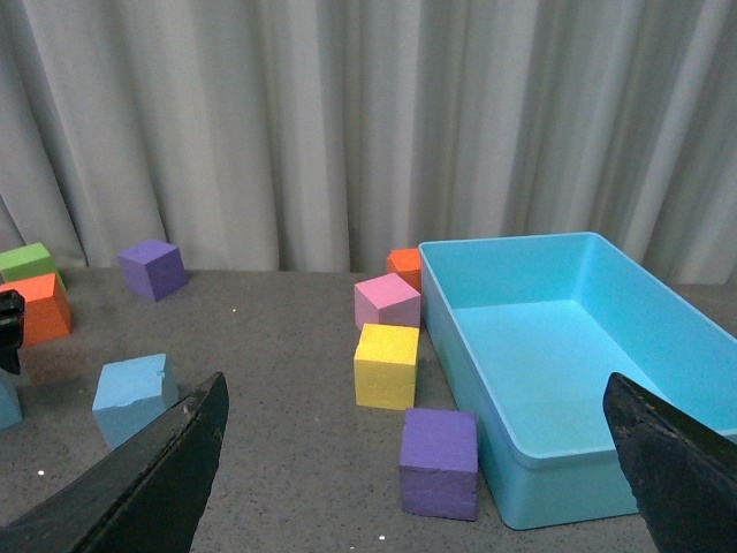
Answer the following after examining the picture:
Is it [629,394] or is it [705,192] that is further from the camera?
[705,192]

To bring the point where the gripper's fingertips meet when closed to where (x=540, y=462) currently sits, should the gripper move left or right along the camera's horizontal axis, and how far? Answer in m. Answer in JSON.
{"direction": "right", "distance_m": 0.106}

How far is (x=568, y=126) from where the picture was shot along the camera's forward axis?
638 millimetres

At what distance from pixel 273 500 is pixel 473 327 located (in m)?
0.32

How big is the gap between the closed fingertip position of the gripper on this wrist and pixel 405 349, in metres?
0.35

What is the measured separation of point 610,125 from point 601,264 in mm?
186

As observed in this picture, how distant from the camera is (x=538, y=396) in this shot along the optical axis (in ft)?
1.55

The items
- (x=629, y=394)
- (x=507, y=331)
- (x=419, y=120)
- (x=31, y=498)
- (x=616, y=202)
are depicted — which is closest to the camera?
(x=629, y=394)

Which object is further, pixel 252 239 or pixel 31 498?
pixel 252 239

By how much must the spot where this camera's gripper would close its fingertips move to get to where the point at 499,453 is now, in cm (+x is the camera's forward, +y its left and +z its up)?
(24.4, -9.0, -10.7)

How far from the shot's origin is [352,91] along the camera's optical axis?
61.8 cm

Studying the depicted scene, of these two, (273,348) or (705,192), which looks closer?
(273,348)

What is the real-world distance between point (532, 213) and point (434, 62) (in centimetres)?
27.5

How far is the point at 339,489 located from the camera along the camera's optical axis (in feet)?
1.26

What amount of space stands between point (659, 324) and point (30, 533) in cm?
54.2

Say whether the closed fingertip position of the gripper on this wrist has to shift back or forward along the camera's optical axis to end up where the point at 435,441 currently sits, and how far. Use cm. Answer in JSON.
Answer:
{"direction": "forward", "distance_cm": 25.7}

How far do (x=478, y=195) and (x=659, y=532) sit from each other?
0.63 metres

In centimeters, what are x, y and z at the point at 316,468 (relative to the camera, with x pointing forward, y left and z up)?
(40.4, 4.7, -16.4)

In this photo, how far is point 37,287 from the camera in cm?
55.6

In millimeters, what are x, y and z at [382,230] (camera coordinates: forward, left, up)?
(714, -21, 79)

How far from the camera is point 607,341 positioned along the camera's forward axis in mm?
551

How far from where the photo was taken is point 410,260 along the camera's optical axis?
606mm

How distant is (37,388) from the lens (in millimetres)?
492

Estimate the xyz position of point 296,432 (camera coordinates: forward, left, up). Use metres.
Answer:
(0.438, 0.069, -0.144)

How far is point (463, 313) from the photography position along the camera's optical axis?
1.989 feet

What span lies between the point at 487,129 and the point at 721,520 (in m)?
0.62

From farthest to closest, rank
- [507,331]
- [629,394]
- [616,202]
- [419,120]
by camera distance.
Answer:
1. [616,202]
2. [419,120]
3. [507,331]
4. [629,394]
